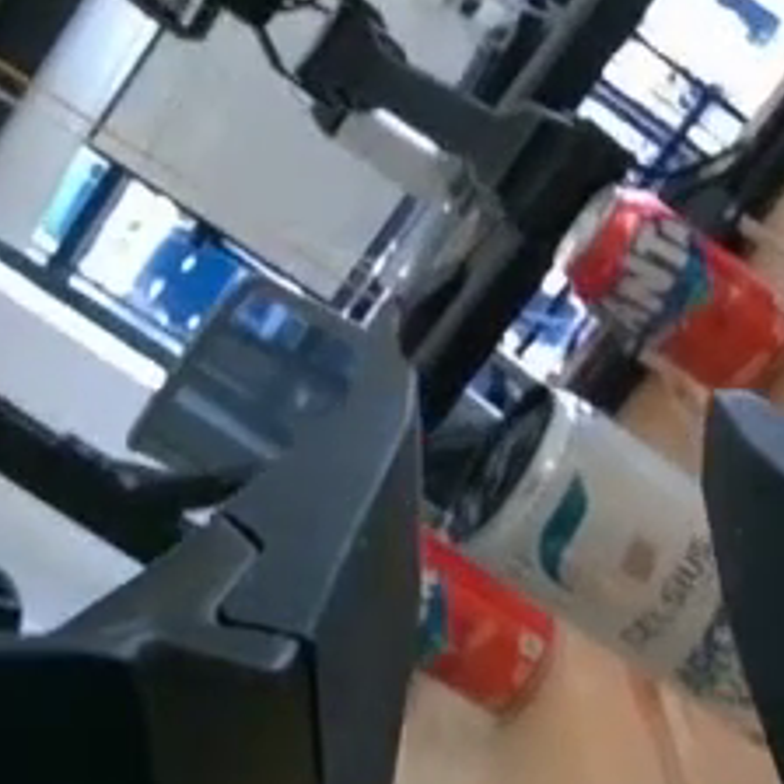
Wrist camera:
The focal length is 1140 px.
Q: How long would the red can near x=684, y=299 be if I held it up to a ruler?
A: Maybe 126 millimeters.
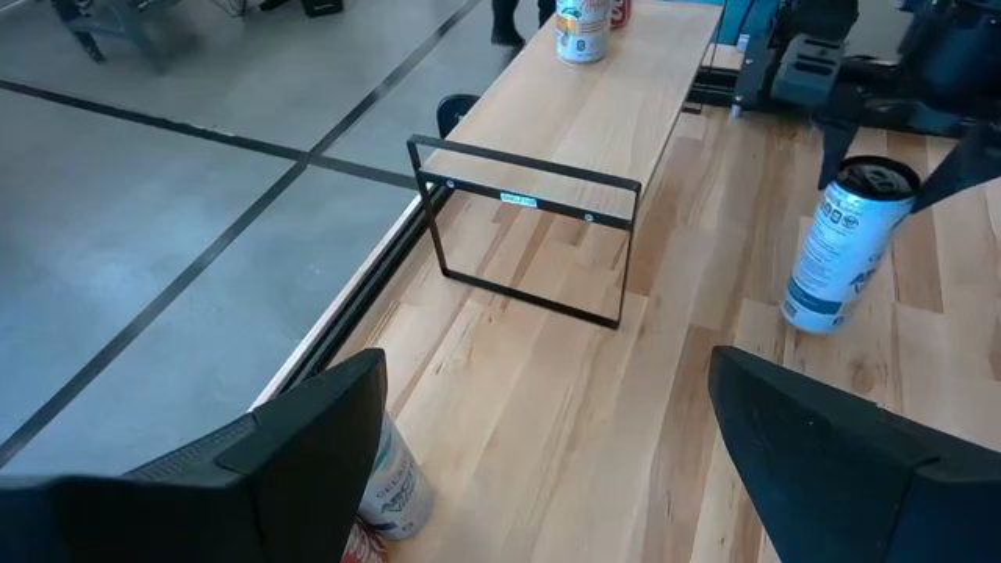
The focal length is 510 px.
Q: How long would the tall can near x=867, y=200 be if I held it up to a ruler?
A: Maybe 159 millimeters.
